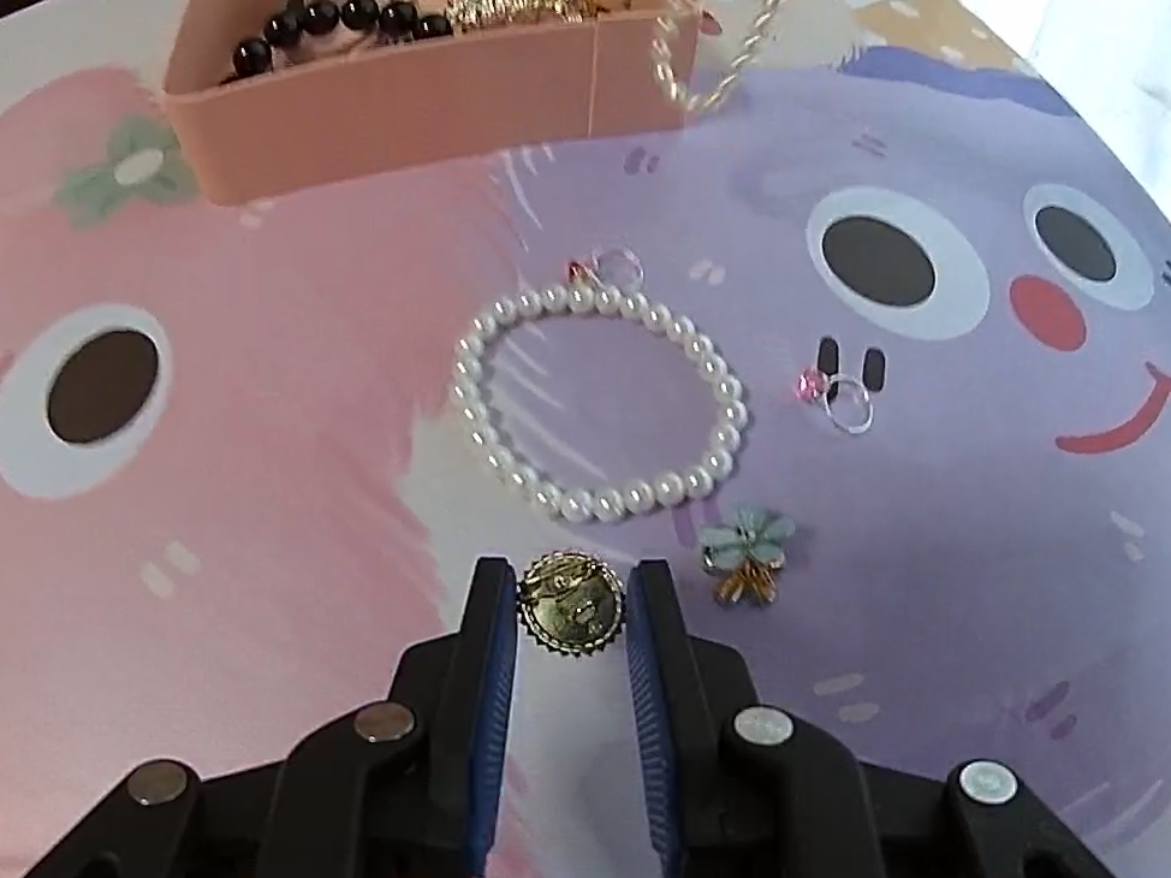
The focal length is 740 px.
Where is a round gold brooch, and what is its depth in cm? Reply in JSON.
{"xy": [565, 595], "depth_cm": 12.8}
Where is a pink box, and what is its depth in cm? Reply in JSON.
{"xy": [385, 107], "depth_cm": 21.7}
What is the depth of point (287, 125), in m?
0.211
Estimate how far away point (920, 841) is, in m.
0.061
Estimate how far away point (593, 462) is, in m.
0.182
